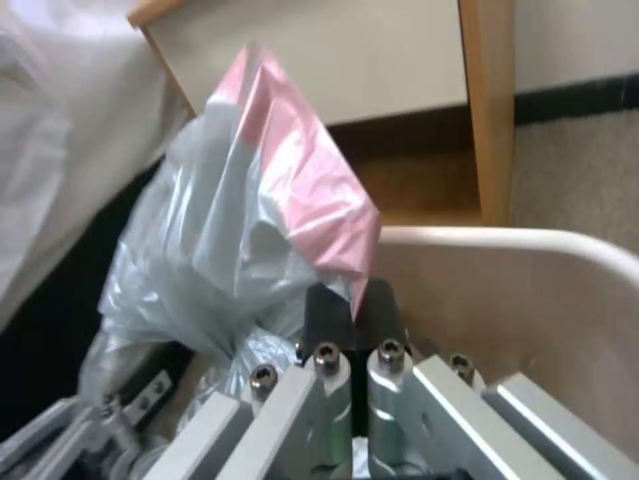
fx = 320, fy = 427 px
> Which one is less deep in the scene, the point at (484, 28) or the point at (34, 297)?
point at (484, 28)
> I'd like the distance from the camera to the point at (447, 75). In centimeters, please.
28.9
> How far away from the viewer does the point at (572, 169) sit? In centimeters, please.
53.2
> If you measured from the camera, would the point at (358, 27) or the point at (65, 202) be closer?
point at (358, 27)
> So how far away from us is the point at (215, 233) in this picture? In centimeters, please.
14.3
